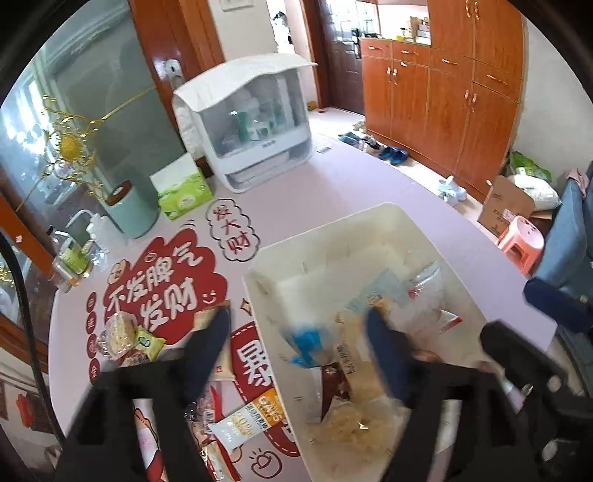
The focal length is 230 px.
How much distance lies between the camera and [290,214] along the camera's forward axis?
45.5cm

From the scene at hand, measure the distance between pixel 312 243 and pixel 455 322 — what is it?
0.722 feet

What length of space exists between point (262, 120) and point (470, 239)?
494mm

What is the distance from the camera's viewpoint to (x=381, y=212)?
1.058 feet

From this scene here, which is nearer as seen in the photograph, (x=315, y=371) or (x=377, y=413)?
(x=377, y=413)

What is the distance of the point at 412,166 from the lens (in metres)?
1.625

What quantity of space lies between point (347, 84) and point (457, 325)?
9.931 ft

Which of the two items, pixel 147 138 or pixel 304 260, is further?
pixel 147 138

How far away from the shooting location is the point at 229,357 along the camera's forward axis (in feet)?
0.957

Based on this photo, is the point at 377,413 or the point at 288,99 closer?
the point at 377,413

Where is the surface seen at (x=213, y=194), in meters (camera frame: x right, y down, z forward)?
(-0.210, -0.146, 0.547)

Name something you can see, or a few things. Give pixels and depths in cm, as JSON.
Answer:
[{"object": "white-orange packet", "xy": [252, 419], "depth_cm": 22.6}, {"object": "white bin", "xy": [326, 237], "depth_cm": 32.1}, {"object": "blue snack pack", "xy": [308, 343], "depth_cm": 28.8}, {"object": "white cabinet box", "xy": [256, 130], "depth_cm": 44.0}]

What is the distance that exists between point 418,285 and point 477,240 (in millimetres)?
227

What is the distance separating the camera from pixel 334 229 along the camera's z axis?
31.6cm

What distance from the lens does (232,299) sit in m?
0.358

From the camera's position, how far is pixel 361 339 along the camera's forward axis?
24.5 centimetres

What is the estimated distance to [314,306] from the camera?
1.069ft

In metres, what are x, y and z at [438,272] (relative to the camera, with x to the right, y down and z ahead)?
(0.185, 0.027, 0.252)
